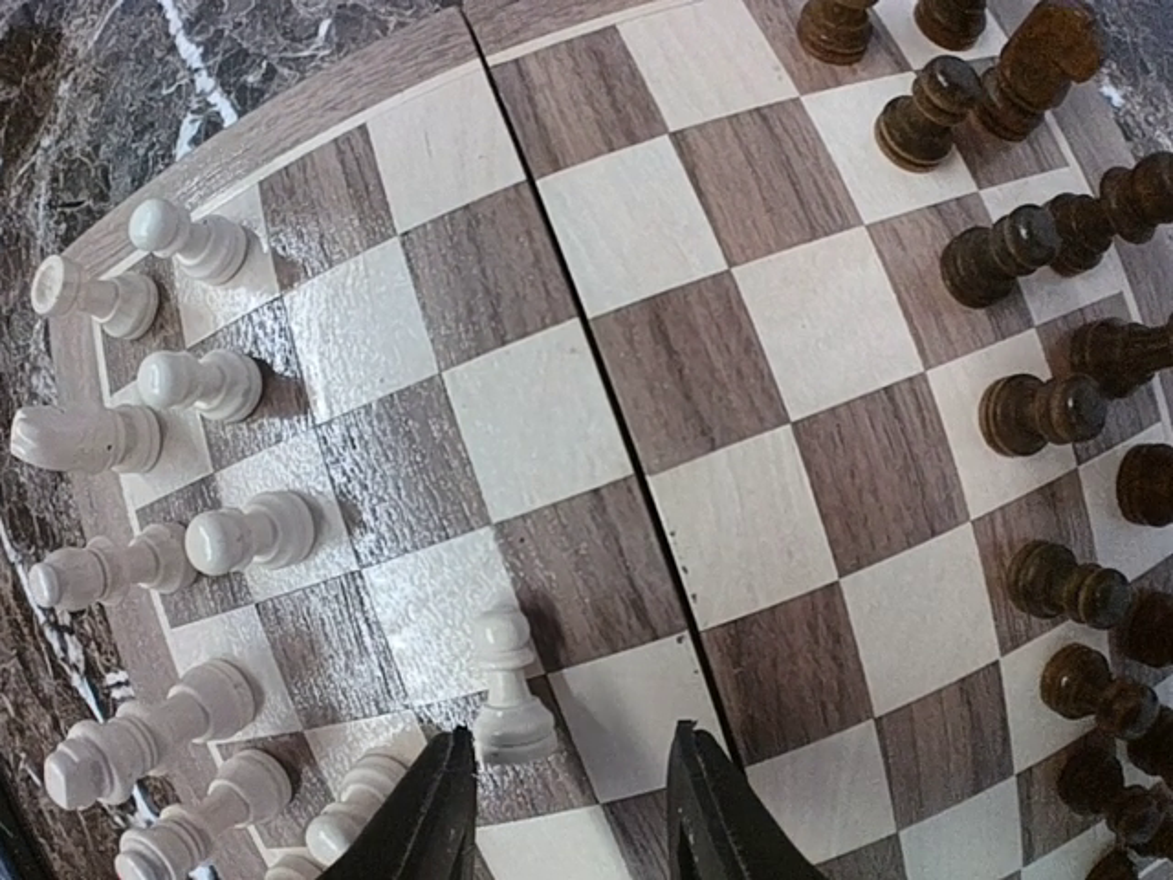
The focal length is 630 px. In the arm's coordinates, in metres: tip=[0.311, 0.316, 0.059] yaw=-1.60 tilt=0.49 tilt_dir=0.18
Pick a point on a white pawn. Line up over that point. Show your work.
White pawn: pixel (515, 725)
Going straight down, the gripper lands at: (583, 714)
Offset right in the picture ≈ -0.011 m
Offset up in the picture ≈ 0.002 m
Picture right, in the arm's axes = (cos(yaw), sin(yaw)) = (cos(-1.60), sin(-1.60)) = (-0.029, -1.000)
Picture up, in the arm's axes = (-sin(yaw), cos(yaw)) = (1.000, -0.029)
Move = offset right × picture right + offset up × picture up = -0.011 × (-0.029, -1.000) + 0.002 × (1.000, -0.029) = (0.002, 0.011) m
Target = tip + move = (0.311, 0.316) + (0.002, 0.011) = (0.313, 0.327) m
Length of the move = √(0.002² + 0.011²) = 0.011 m
Lined up to begin with (within 0.02 m)? 0.011 < 0.02, so yes
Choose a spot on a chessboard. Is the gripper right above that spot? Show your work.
Chessboard: pixel (605, 329)
Going straight down, the gripper lands at: (583, 714)
Offset right in the picture ≈ 0.004 m
Offset up in the picture ≈ 0.073 m
Picture right, in the arm's axes = (cos(yaw), sin(yaw)) = (cos(-1.60), sin(-1.60)) = (-0.029, -1.000)
Picture up, in the arm's axes = (-sin(yaw), cos(yaw)) = (1.000, -0.029)
Move = offset right × picture right + offset up × picture up = 0.004 × (-0.029, -1.000) + 0.073 × (1.000, -0.029) = (0.073, -0.006) m
Target = tip + move = (0.311, 0.316) + (0.073, -0.006) = (0.384, 0.310) m
Length of the move = √(0.073² + (-0.006)²) = 0.073 m
Lined up (within 0.02 m)? 0.073 ≥ 0.02, so no
